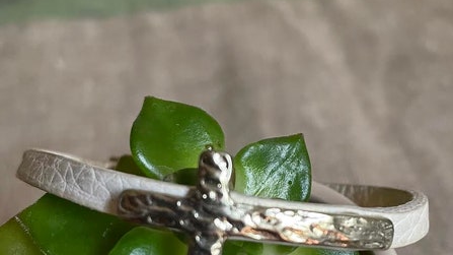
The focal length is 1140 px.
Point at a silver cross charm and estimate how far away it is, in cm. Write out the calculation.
Position in the image: (247, 218)
Edge pixels: (118, 206), (391, 233)
Apparent span = √((391 − 118)² + (233 − 206)²) = 274 px
True span ≈ 4.1 cm
Distance = focal length × true span / apparent span = 1140 × 4.1 / 274 = 17.1 cm
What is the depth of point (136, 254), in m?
0.174
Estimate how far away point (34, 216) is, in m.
0.184
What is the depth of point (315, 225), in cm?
16.9
